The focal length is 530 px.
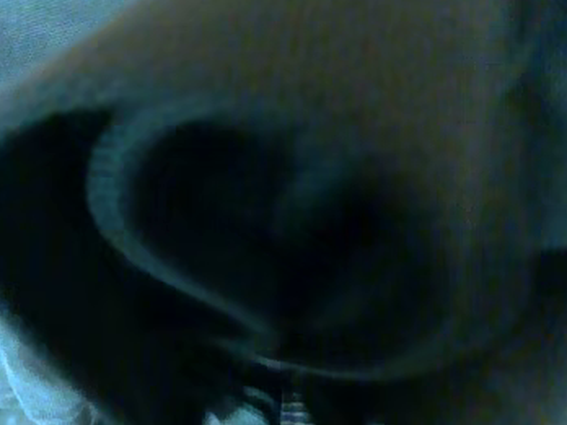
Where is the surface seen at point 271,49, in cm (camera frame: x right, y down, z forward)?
(-0.2, -1.9, 6.2)

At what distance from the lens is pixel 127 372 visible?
3.18 inches

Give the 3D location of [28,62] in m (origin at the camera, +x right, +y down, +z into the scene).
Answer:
(-0.064, -0.038, 0.126)

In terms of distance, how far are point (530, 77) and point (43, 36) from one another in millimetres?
110

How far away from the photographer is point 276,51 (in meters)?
0.063

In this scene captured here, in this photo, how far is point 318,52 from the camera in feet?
0.215

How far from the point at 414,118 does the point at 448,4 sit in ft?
0.074

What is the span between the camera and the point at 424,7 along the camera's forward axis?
78 millimetres

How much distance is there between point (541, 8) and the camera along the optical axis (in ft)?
0.325

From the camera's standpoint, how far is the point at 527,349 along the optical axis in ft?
0.385

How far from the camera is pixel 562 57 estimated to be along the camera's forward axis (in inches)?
4.05

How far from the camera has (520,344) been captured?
11.7 cm

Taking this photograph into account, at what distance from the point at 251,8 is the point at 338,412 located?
0.056 meters

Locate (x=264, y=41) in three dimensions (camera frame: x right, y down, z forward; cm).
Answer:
(-0.2, -2.0, 6.3)

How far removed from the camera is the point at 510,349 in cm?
11.6
